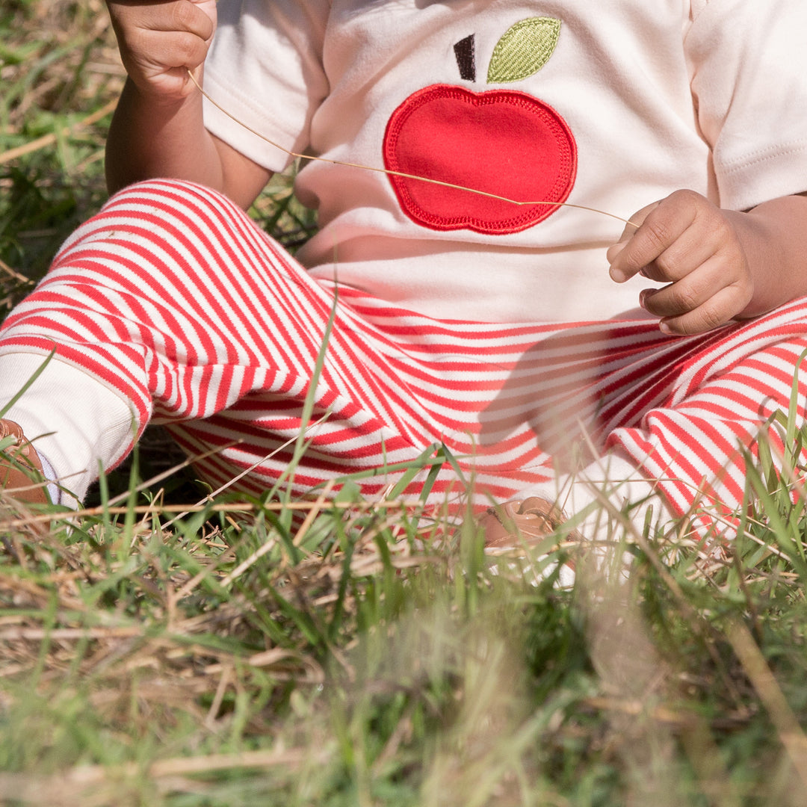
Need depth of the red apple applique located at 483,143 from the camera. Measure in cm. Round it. 72 cm.
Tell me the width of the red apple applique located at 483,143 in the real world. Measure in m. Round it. 0.09 m.
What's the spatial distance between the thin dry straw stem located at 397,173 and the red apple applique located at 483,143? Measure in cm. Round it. 10 cm.
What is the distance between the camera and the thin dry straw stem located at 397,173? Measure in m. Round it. 0.64 m.
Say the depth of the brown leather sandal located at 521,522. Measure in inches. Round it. 23 in.
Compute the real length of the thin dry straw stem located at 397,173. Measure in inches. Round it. 8 in.
